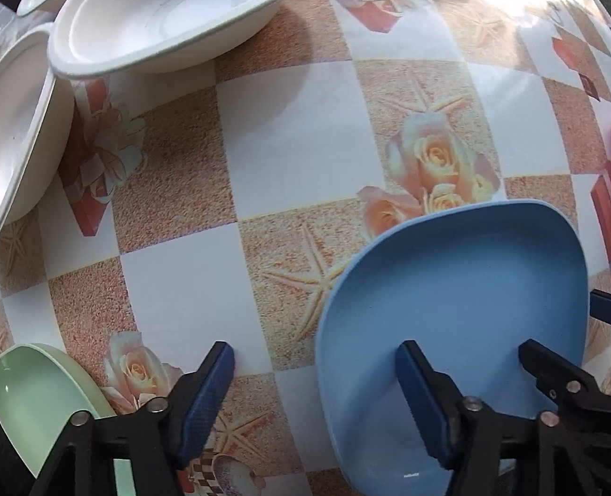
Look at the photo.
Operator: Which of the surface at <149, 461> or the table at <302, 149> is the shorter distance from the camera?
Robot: surface at <149, 461>
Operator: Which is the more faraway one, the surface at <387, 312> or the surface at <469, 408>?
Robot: surface at <387, 312>
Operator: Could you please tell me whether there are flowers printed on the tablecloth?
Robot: Yes, there are roses printed on the tablecloth.
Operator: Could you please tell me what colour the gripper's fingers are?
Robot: The gripper's fingers are black or very dark.
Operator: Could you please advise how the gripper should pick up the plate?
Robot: Grip it gently by its raised rim and keep it level as you lift.
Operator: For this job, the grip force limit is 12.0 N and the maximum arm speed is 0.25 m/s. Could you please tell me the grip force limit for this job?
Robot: 12.0 N
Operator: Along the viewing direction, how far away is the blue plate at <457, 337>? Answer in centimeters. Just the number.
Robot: 10.6
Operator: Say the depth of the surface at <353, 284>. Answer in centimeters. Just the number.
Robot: 10.4
